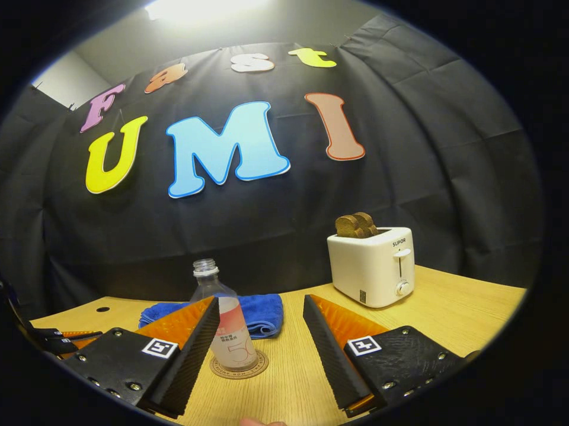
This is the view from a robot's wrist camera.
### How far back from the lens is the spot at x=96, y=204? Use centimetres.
42.5 cm.

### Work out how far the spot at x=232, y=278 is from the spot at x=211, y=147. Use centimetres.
About 43.4 cm, straight-line.

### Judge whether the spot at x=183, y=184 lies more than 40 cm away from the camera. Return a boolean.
true

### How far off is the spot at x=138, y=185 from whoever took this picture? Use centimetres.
It's 47.2 cm away.

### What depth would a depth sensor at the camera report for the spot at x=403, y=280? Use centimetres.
About 29.2 cm from the camera.

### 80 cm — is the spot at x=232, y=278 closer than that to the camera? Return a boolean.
true

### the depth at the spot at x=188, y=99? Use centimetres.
Roughly 52.9 cm.

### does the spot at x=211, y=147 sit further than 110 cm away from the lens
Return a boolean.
false

